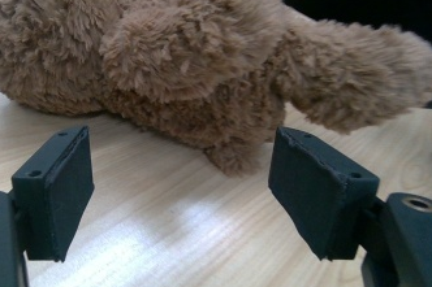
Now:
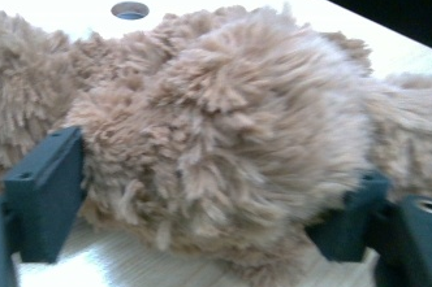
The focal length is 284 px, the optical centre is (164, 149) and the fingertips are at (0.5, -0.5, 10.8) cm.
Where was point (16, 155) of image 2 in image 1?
[81, 48]
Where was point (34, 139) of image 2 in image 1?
[93, 41]
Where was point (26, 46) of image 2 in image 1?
out of view
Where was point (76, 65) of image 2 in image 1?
[118, 0]
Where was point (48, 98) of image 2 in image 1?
[104, 15]
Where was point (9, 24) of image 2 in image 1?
out of view
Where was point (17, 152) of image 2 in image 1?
[82, 47]
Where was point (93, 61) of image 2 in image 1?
[128, 1]
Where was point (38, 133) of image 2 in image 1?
[95, 36]
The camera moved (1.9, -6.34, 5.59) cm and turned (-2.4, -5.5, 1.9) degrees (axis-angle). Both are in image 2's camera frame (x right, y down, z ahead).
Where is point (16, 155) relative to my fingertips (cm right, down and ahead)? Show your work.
Same point in image 1: (81, 48)
Lens distortion: small
Without the rotation = (81, 48) rotated by (2.4, 5.5, -1.9) degrees = (105, 39)
Disparity in y = 39 - 155 = -116 px
Pixels from centre = 39 - 149 = -110 px
Depth = (focal length * move down - pixels from centre * move ahead) / disparity = (284 * (-6.34) - (-110) * 5.59) / (-116) = (-1800.56 - (-614.9)) / (-116) = -1185.66 / (-116) = 10.2 cm
Right of the camera = (x - centre x) * depth / focal length = (16 - 164) * 10.2 / 284 = -5.3 cm
Down from the camera = (y - centre y) * depth / focal length = (155 - 149) * 10.2 / 284 = 0.2 cm
From the fingertips = (right, down, depth) - fingertips = (-5.3, 0.2, 10.2) - (0.5, -0.5, 10.8) = (-5.8, 0.7, -0.6) cm
Would closing now pinch that exact spot? no
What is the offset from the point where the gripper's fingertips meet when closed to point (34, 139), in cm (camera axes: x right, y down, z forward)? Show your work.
Same point in image 1: (93, 41)
Lens distortion: small
Without the rotation = (93, 41) rotated by (2.4, 5.5, -1.9) degrees = (117, 31)
Disparity in y = 31 - 139 = -108 px
Pixels from centre = 31 - 149 = -118 px
Depth = (focal length * move down - pixels from centre * move ahead) / disparity = (284 * (-6.34) - (-118) * 5.59) / (-108) = (-1800.56 - (-659.62)) / (-108) = -1140.94 / (-108) = 10.6 cm
Right of the camera = (x - centre x) * depth / focal length = (34 - 164) * 10.6 / 284 = -4.9 cm
Down from the camera = (y - centre y) * depth / focal length = (139 - 149) * 10.6 / 284 = -0.4 cm
From the fingertips = (right, down, depth) - fingertips = (-4.9, -0.4, 10.6) - (0.5, -0.5, 10.8) = (-5.4, 0.1, -0.2) cm
Would closing now pinch that exact spot? no
